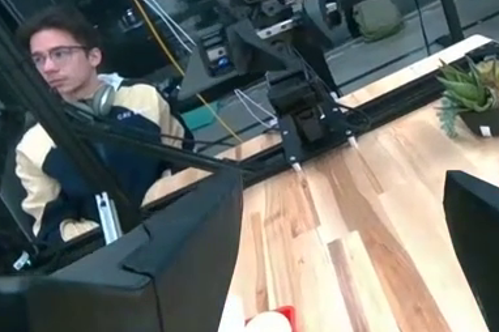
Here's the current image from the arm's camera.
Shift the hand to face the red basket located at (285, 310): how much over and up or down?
3.2 centimetres to the left / 26.8 centimetres down
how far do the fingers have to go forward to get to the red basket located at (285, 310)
22.2 centimetres
